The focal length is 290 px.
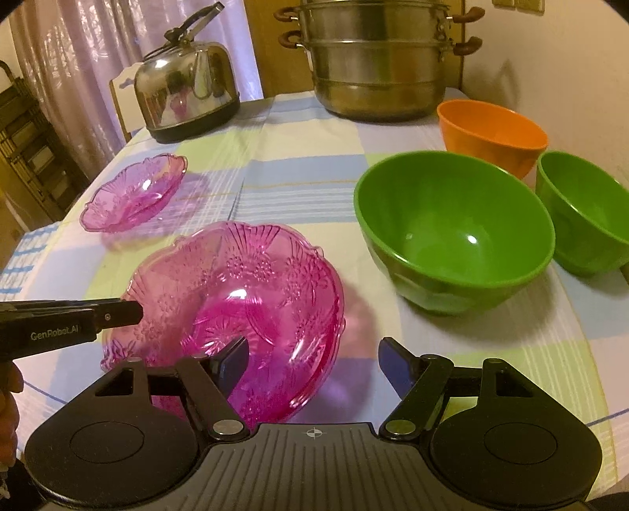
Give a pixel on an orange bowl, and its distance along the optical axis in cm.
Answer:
(490, 129), 32.6 cm

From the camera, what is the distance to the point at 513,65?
0.343 metres

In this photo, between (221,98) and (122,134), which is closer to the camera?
(221,98)

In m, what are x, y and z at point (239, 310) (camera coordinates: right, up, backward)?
(-0.059, -0.033, -0.232)

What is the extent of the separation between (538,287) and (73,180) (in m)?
2.679

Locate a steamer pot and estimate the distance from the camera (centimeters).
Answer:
(377,58), 35.9 centimeters

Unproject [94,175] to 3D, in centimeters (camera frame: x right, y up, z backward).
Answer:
(-171.0, 74.3, -173.4)

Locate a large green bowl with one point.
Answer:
[451,227]

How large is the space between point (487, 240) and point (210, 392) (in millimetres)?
244

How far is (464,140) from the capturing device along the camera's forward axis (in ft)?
0.869

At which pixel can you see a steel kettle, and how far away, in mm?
(188, 90), 459 mm

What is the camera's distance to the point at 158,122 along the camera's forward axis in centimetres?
50.4

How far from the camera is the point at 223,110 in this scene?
53.1cm

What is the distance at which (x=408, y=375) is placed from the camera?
9.5 centimetres

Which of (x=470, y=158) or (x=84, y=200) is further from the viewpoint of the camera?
(x=84, y=200)

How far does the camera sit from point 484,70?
452 millimetres

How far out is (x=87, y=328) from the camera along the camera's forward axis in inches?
5.09

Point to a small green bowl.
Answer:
(581, 212)

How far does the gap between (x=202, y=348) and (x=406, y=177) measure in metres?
0.214

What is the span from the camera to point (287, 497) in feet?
0.123

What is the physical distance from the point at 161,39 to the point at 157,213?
4.883ft

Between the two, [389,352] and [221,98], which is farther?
[221,98]
